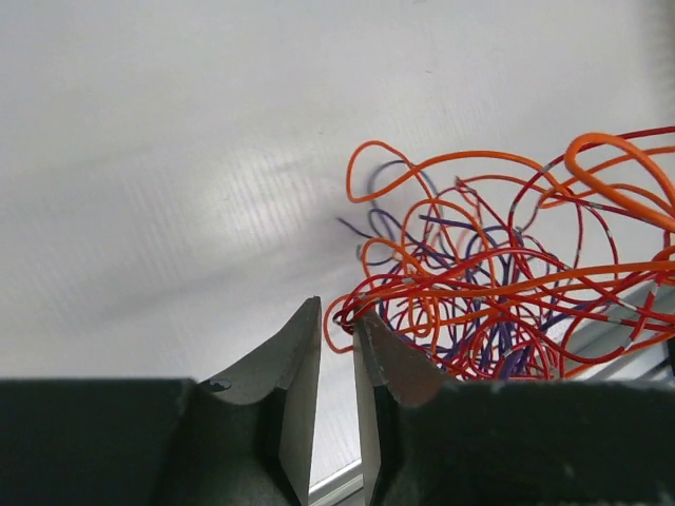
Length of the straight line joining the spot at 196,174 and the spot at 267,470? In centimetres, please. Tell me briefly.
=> It comes to 19.7 centimeters.
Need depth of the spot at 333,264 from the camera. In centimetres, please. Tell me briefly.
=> I'd say 25.9 centimeters.
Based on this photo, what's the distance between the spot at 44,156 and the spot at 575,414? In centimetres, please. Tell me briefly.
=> It comes to 24.5 centimeters.
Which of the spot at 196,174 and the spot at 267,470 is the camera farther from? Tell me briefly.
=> Probably the spot at 196,174.
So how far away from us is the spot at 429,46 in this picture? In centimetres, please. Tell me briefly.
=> Estimated at 26.9 centimeters.
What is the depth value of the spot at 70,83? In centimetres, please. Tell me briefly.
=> Roughly 20.3 centimeters from the viewpoint.
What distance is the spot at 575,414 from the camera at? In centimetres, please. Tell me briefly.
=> Its depth is about 3.2 centimeters.
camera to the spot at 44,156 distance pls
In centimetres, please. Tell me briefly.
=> Its depth is about 20.2 centimeters.
